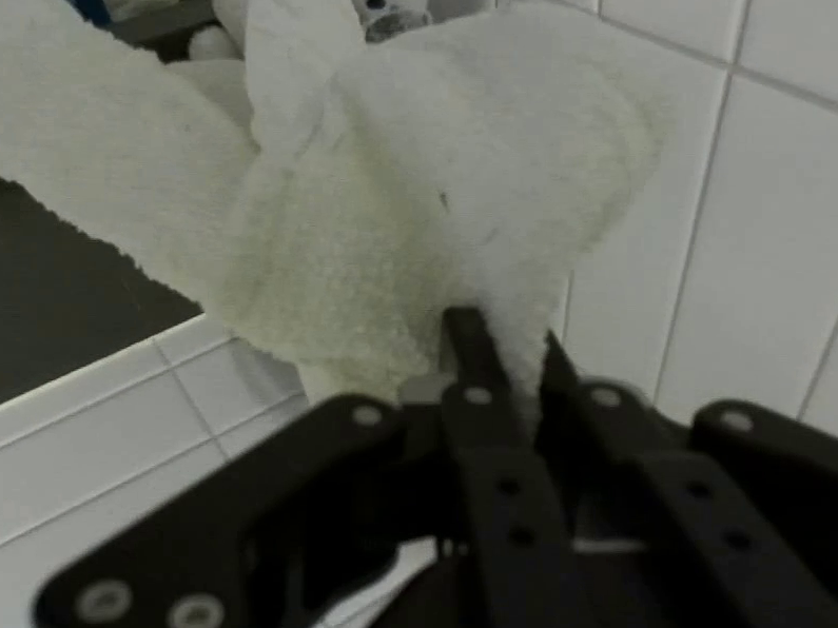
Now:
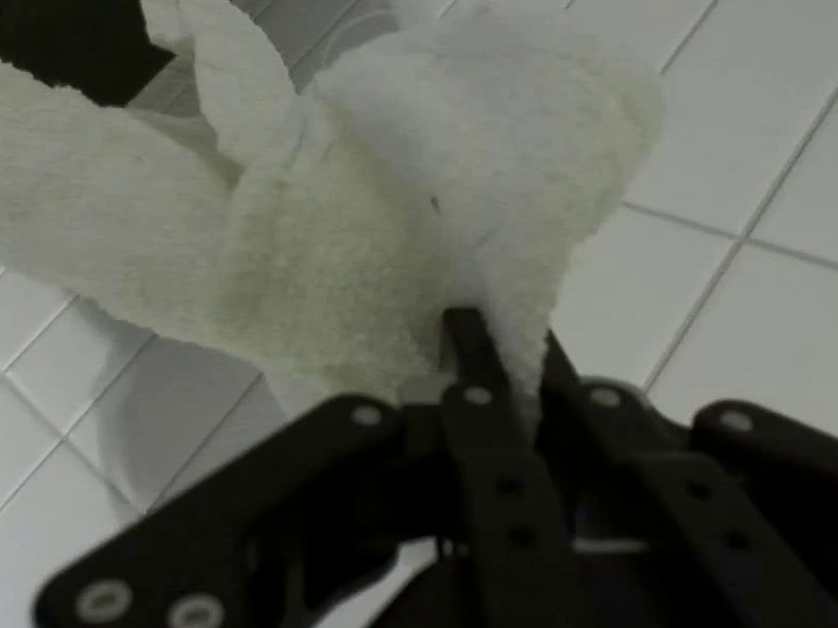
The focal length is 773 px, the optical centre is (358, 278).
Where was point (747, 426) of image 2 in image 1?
on the gripper
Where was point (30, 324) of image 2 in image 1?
out of view
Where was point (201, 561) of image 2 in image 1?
on the gripper
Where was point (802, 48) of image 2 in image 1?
out of view
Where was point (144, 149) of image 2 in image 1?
moved
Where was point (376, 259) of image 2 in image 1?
moved
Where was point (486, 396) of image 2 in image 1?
on the gripper
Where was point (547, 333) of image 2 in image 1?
on the gripper
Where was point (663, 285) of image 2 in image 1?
out of view
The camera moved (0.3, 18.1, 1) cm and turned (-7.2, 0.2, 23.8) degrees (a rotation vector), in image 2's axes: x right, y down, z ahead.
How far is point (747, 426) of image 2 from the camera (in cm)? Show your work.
In image 1: it moves with the camera, so can't triangulate
Depth ≈ 11.7 cm
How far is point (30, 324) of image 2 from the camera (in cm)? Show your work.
In image 1: out of view, so can't triangulate
Depth ≈ 44.0 cm
